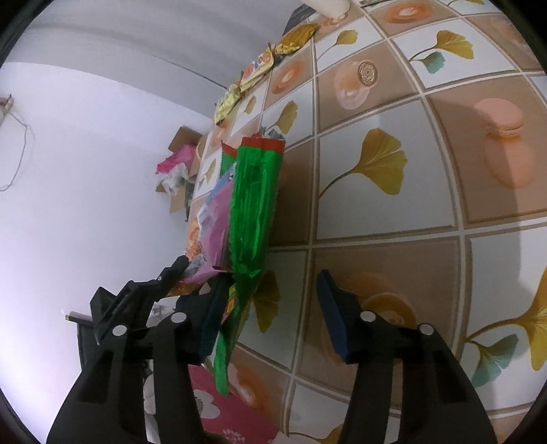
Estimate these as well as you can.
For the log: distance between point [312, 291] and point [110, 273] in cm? About 146.5 cm.
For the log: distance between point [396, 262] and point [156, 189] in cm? About 152.4 cm.
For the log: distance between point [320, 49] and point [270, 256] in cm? About 26.9 cm.
